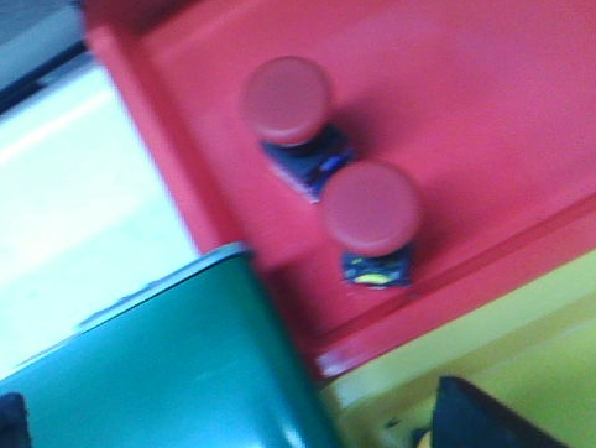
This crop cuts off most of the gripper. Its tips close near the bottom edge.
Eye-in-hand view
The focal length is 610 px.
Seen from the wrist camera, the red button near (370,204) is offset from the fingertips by 5.0cm to the right.
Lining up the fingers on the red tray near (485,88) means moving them 12.4cm to the right and 4.6cm up.
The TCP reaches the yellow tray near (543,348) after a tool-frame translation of 13.6cm to the right, 5.8cm down and 14.3cm forward.
